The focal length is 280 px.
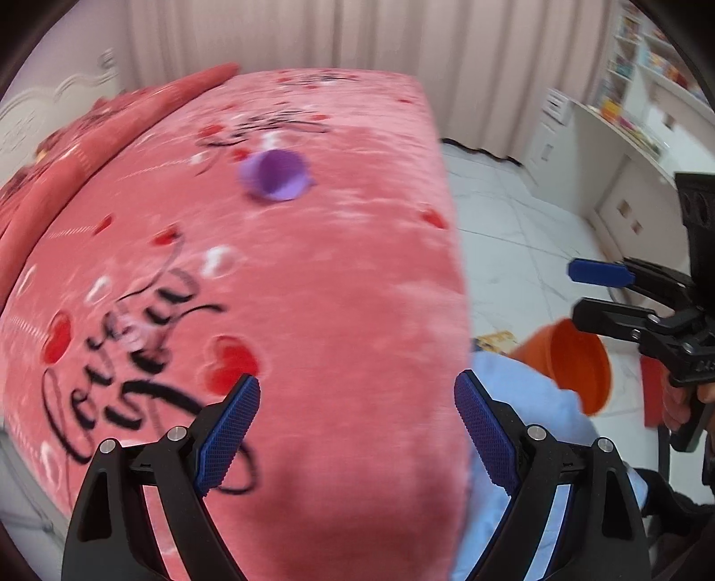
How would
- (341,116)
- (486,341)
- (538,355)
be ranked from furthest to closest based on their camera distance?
(486,341)
(341,116)
(538,355)

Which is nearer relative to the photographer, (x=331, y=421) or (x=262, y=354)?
(x=331, y=421)

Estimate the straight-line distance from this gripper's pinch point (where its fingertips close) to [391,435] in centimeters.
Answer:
8.9

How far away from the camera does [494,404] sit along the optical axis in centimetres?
8.5

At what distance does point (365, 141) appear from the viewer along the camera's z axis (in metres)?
0.44

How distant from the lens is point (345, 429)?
0.19 m

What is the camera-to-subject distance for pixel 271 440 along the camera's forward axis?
0.18m

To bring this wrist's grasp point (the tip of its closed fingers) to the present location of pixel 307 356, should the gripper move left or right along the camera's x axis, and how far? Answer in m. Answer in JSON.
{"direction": "left", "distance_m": 0.038}

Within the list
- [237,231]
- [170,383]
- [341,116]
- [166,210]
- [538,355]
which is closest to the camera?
[170,383]

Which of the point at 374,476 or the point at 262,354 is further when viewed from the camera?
the point at 262,354

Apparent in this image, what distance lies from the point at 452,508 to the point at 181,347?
27.7cm

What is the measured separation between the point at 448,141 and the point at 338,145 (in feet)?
5.40

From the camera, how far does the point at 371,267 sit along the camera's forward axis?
0.27 meters

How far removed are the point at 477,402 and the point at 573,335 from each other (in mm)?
587

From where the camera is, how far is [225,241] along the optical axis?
0.29 m

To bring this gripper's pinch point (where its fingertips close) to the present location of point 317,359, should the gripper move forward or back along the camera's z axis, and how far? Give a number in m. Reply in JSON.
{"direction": "forward", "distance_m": 0.085}

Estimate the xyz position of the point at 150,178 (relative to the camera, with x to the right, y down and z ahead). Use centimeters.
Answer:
(-41.5, -26.2, 39.7)

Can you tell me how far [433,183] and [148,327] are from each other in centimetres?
43.6

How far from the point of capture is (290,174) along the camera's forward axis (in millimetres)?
327

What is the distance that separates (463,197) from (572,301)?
0.74m

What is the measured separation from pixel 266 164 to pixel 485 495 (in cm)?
42.5

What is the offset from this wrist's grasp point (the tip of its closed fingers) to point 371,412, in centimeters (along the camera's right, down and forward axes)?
(1.2, 4.4, 6.6)

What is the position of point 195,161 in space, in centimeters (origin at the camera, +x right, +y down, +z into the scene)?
(-31.0, -28.5, 41.5)

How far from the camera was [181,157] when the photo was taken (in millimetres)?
434

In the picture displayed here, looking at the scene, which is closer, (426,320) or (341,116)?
(426,320)

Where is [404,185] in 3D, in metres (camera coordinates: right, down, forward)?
(0.072, -0.177, 0.367)

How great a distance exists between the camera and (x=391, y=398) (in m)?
0.20
